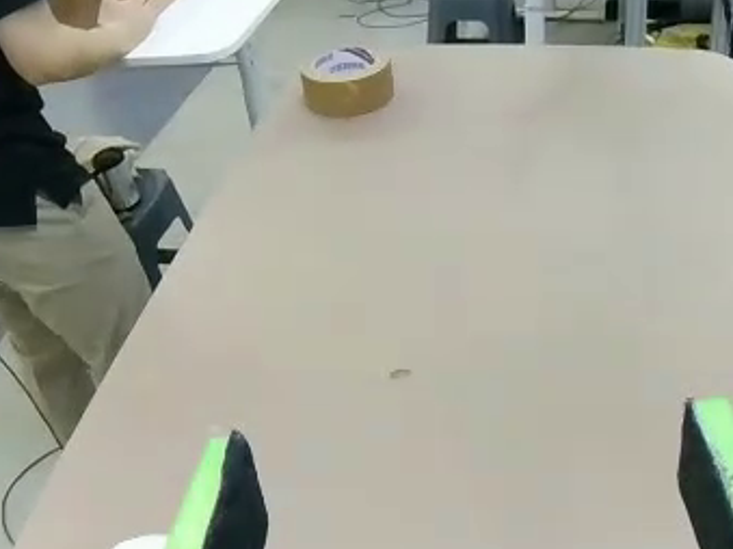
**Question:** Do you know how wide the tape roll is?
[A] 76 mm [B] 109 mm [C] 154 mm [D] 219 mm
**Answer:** B

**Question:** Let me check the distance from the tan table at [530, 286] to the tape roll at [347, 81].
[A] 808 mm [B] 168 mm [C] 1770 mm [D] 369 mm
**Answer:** D

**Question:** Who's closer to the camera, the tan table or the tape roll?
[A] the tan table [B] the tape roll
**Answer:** A

